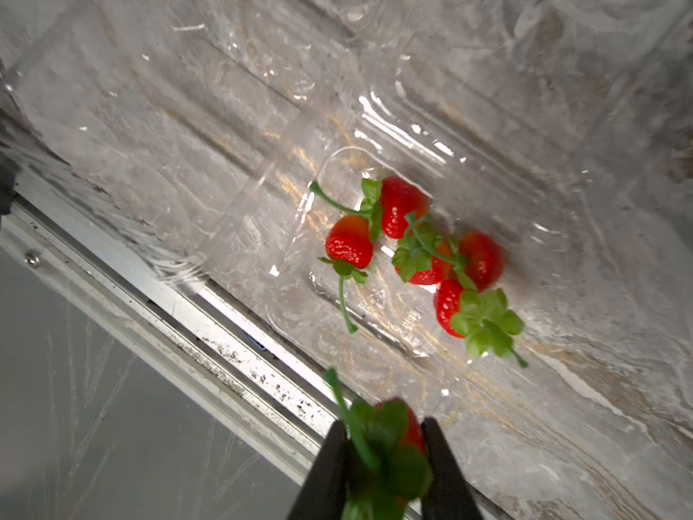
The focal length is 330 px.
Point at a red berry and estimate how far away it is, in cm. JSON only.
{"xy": [403, 199], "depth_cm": 15.5}
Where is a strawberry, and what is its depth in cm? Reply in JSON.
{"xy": [479, 248], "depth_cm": 15.3}
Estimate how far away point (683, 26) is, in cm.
12.2
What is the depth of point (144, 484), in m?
0.287
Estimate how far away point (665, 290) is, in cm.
14.9
